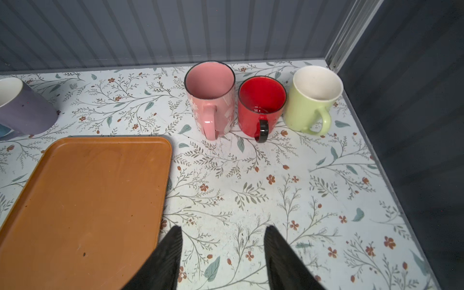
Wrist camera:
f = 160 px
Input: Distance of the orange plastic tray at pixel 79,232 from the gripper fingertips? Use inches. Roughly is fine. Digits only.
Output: 12
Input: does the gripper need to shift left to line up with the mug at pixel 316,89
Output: No
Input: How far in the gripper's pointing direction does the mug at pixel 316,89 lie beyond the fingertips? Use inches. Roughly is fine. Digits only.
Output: 10
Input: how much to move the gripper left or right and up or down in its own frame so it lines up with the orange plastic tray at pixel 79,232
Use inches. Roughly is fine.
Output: 9 to the left / 6 down
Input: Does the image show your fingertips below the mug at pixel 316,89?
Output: Yes
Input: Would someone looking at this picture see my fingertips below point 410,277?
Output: No
